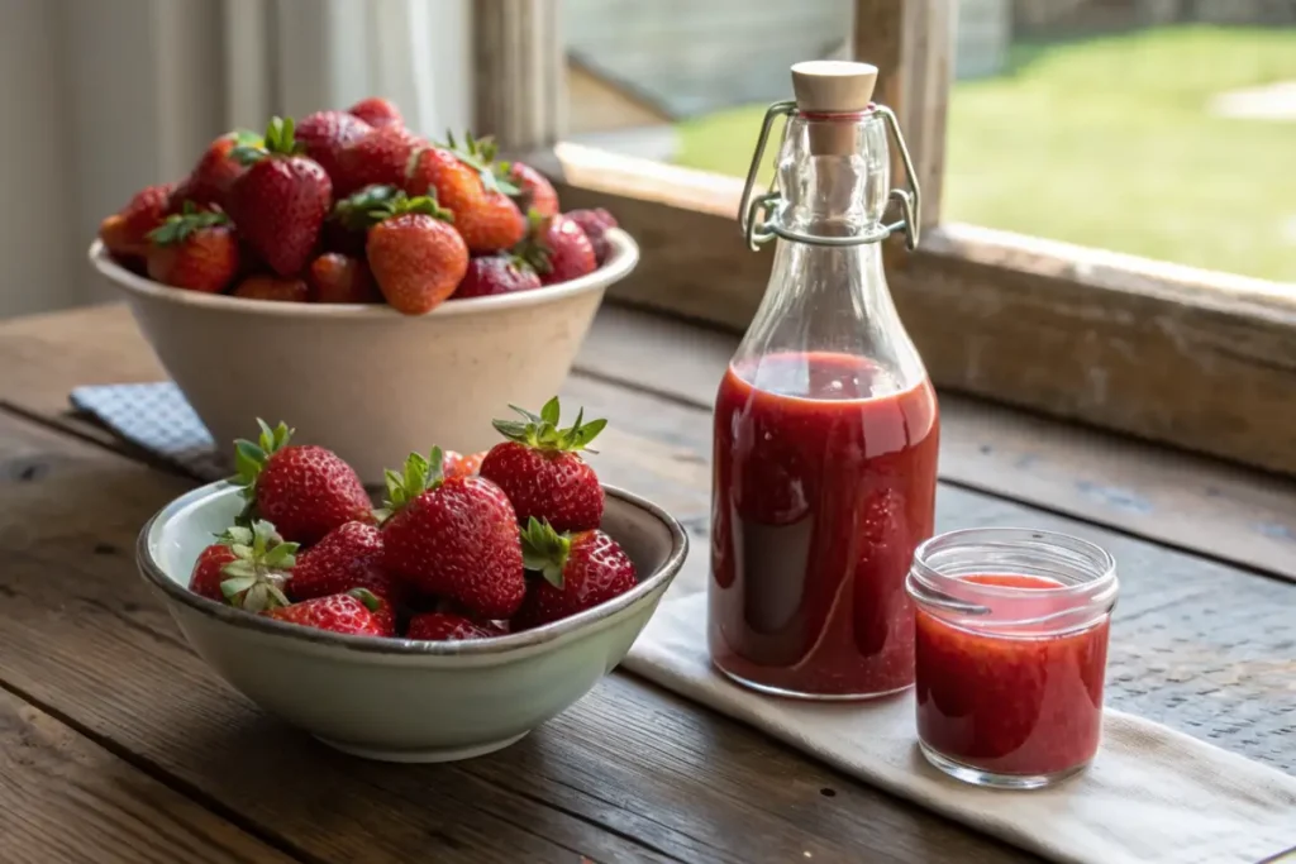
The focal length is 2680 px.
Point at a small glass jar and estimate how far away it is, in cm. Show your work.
Location: (1010, 653)
Edges: (1008, 788), (1013, 529)
Size in pixels = √((1013 - 1008)² + (788 - 529)²) = 259 px
Actual size ≈ 7.8 cm
Depth = focal length · actual size / size in pixels = 2680 · 7.8 / 259 = 80.7 cm
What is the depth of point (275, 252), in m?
1.01
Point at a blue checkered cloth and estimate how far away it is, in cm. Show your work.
Location: (156, 424)
Edges: (76, 387), (230, 472)
Size in pixels = √((230 - 76)² + (472 - 387)²) = 176 px
Actual size ≈ 7.6 cm
Depth = focal length · actual size / size in pixels = 2680 · 7.6 / 176 = 115.7 cm
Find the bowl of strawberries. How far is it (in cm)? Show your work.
Location: (414, 586)
Edges: (161, 593), (679, 571)
Size in pixels = √((679 - 161)² + (593 - 571)²) = 518 px
Actual size ≈ 15.7 cm
Depth = focal length · actual size / size in pixels = 2680 · 15.7 / 518 = 81.2 cm
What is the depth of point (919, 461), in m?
0.86
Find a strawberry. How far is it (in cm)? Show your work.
Location: (453, 538)
Edges: (389, 471), (517, 610)
Size in pixels = √((517 - 389)² + (610 - 471)²) = 189 px
Actual size ≈ 5.7 cm
Depth = focal length · actual size / size in pixels = 2680 · 5.7 / 189 = 80.8 cm
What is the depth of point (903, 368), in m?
0.87
